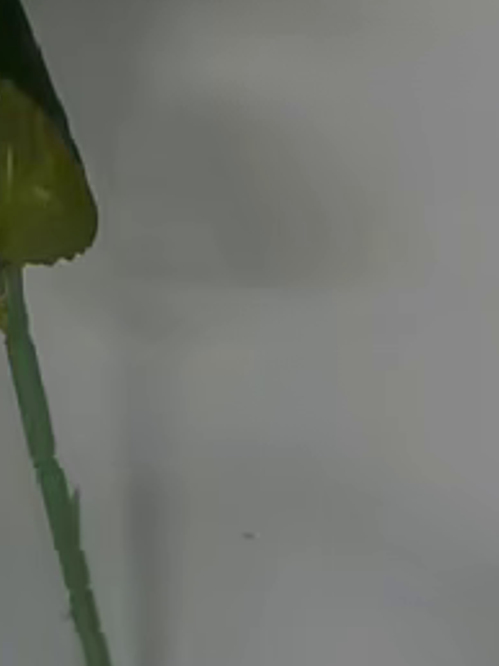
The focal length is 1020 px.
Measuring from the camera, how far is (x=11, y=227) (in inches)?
6.31

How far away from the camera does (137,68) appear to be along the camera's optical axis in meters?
0.199

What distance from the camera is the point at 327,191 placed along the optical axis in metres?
0.202

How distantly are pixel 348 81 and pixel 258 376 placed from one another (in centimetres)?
6.7

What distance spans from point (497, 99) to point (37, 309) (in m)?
0.108

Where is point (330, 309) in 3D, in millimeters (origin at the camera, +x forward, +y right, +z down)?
(213, 17, -5)

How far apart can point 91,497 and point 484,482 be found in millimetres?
88

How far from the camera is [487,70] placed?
0.187 m

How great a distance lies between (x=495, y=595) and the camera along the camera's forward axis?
0.234 metres

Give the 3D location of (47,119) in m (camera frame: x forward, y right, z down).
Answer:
(0.148, -0.030, -0.031)

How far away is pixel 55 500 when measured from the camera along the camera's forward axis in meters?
0.244

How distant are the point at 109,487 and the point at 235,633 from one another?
0.150 ft

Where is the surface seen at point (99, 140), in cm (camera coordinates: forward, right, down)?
(20.7, -3.1, -4.0)

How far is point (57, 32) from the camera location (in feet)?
0.654

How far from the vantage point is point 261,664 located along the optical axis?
9.95 inches

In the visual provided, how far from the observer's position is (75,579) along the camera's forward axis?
252mm

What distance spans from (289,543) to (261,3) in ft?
0.393

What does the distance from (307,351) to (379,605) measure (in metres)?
0.064
